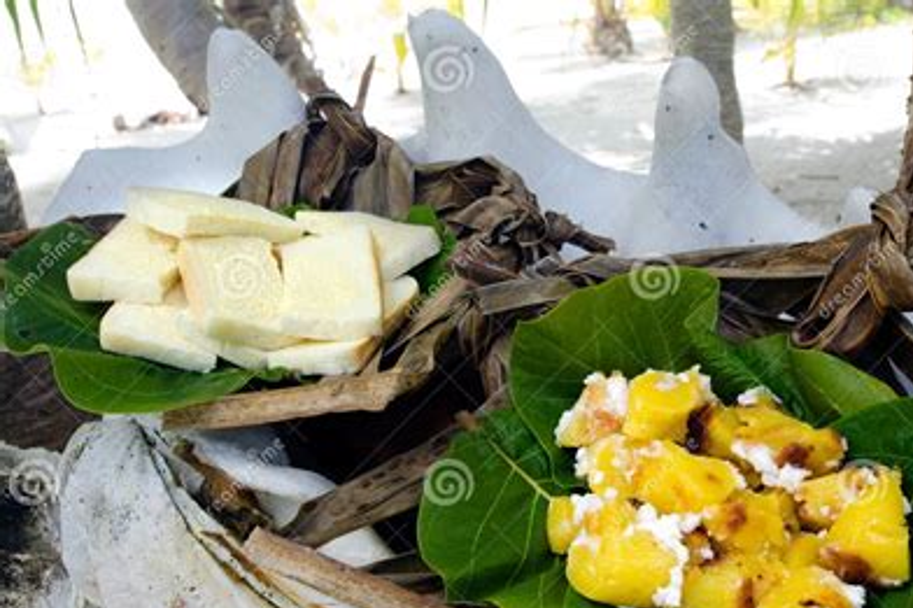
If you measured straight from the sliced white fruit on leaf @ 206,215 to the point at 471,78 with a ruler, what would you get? 10.5 inches
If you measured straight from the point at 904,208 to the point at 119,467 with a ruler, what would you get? 16.4 inches
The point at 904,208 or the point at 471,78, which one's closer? The point at 904,208
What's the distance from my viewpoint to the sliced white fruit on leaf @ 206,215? 39.7 inches
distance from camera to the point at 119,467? 37.4 inches
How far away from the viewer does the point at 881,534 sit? 33.9 inches
